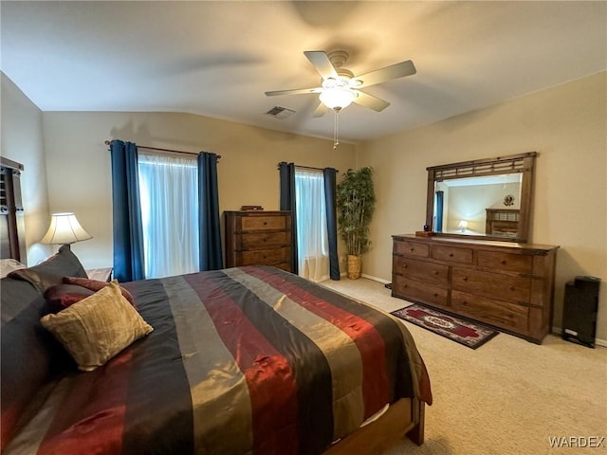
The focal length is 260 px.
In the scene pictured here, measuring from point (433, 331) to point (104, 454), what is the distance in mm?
2865

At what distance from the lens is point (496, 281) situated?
2738 millimetres

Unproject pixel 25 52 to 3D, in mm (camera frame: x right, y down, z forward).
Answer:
(-1977, -1243, 1825)

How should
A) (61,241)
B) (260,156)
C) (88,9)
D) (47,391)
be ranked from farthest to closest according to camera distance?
1. (260,156)
2. (61,241)
3. (88,9)
4. (47,391)

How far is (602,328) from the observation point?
246cm

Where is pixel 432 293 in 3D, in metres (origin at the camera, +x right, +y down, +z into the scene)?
(1.65, 0.84, 3.28)

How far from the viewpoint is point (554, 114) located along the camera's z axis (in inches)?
106

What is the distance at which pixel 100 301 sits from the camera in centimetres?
115

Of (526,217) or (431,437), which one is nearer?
(431,437)

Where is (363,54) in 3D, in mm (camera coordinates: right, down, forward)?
(484, -1391, 2064)

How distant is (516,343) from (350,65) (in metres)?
3.05

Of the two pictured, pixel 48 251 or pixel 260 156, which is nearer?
pixel 48 251

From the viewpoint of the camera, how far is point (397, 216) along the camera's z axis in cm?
433

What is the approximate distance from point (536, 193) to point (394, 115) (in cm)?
188

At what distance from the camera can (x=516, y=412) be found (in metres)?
1.69

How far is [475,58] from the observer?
212cm

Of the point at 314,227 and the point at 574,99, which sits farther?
the point at 314,227

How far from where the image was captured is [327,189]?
454 cm

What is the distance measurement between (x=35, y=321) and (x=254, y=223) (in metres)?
2.54

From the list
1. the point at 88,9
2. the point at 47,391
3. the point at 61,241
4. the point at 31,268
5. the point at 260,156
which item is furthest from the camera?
the point at 260,156

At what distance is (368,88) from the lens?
106 inches

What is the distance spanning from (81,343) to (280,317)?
0.88 metres

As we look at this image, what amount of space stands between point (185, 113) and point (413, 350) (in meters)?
3.58
